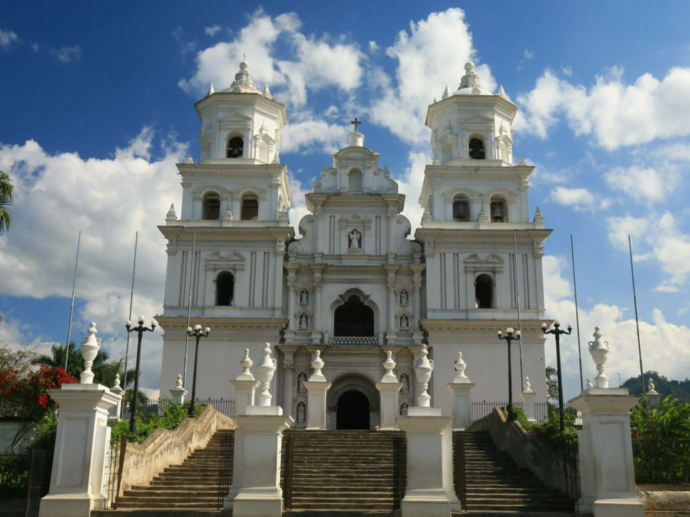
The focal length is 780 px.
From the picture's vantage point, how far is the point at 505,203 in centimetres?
3584

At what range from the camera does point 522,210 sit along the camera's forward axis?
3502cm

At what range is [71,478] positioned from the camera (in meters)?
12.7

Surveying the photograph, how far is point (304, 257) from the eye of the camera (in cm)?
3476

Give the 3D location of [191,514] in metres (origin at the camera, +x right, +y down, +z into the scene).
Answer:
(-2.52, 4.22, 12.81)

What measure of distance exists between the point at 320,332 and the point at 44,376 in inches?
455

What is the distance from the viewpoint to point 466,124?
119 feet

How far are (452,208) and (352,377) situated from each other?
902 centimetres

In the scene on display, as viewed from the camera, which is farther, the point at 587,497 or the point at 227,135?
the point at 227,135

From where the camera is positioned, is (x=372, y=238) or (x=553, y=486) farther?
(x=372, y=238)

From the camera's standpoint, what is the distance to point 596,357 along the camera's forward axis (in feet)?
44.7

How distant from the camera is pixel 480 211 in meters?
35.3

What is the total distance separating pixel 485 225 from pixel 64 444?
2467 centimetres

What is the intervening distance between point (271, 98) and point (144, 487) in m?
24.7

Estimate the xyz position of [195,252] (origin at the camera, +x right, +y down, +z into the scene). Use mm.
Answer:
(-6613, -278, 34402)

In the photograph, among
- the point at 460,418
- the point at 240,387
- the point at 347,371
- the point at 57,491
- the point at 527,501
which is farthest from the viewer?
the point at 347,371

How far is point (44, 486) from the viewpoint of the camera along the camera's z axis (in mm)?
14931

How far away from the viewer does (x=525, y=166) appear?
35360 millimetres

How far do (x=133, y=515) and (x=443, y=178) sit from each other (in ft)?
83.3

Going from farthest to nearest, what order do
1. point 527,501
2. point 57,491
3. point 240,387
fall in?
1. point 240,387
2. point 527,501
3. point 57,491

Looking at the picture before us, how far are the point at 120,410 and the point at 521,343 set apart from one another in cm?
1660

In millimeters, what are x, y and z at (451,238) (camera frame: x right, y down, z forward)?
(4699, -867, 34173)
